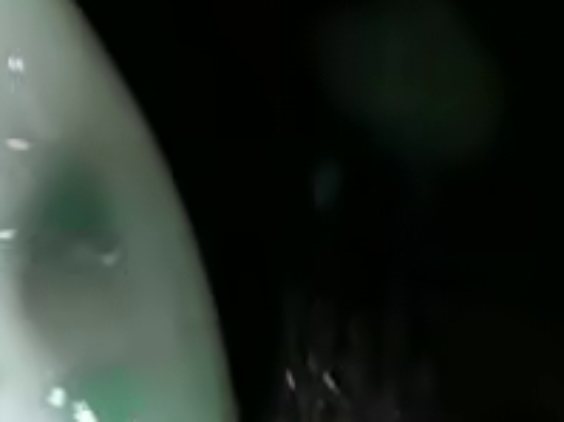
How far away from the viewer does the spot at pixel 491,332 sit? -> 120 mm.
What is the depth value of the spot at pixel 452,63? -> 111 mm.
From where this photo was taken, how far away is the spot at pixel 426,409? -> 121 mm.
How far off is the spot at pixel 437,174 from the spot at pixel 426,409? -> 30 mm.
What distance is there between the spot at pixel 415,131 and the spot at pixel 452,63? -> 9 mm.
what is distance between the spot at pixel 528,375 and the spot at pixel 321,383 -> 26 mm.
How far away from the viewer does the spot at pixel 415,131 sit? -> 113 mm.
